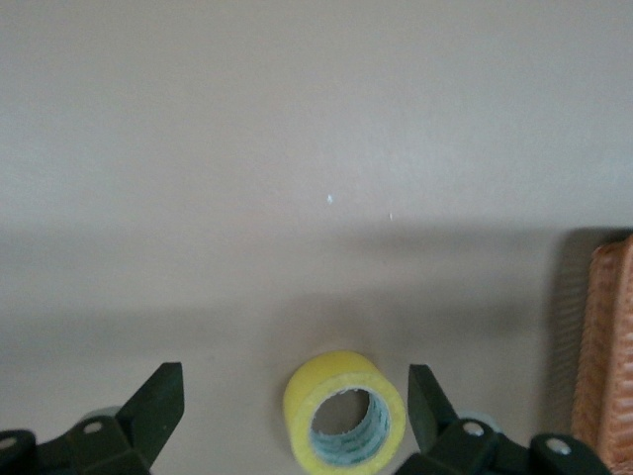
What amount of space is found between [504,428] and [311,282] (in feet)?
0.972

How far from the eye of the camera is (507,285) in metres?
0.422

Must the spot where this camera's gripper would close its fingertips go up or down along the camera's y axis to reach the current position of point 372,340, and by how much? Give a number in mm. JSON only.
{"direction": "down", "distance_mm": 39}

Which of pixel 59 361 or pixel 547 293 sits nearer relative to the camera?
pixel 59 361

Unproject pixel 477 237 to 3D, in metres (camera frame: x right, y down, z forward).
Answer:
(0.168, -0.004, 0.407)

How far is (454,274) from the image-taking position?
0.405 m

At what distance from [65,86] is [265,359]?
0.945 ft

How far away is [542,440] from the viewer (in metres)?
0.098

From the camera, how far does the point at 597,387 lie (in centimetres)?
39.6

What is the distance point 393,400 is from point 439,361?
0.088 metres

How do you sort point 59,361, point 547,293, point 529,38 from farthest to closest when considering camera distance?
point 547,293 > point 529,38 > point 59,361

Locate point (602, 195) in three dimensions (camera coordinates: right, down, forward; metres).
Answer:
(0.329, -0.054, 0.441)

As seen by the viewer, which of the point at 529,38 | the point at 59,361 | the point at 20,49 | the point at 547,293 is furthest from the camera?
the point at 547,293

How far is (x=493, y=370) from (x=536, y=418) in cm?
9.2

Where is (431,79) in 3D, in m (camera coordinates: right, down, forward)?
(0.111, -0.160, 0.377)

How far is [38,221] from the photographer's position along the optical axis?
309 mm

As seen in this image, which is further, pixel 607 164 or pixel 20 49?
pixel 607 164

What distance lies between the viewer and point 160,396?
0.129 m

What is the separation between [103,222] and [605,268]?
492 mm

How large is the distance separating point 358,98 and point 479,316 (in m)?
0.263

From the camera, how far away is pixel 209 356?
0.353 meters

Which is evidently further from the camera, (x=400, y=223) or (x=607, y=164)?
(x=607, y=164)

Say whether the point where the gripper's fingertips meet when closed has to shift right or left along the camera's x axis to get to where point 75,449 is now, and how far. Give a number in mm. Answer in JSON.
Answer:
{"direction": "left", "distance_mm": 51}

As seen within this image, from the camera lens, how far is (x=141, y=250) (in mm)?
330

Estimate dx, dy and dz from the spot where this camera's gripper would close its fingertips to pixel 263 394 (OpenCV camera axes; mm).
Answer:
(-44, 85, 206)

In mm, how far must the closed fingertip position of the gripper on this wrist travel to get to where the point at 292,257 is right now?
204

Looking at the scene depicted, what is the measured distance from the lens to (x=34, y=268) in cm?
31.2
